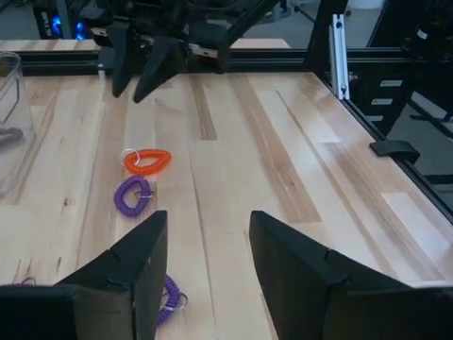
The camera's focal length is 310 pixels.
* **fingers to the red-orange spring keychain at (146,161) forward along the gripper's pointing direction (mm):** 283
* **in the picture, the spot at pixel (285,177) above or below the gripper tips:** above
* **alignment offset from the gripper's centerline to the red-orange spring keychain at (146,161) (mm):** 59 left, then 68 down
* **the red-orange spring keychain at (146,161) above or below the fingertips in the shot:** above
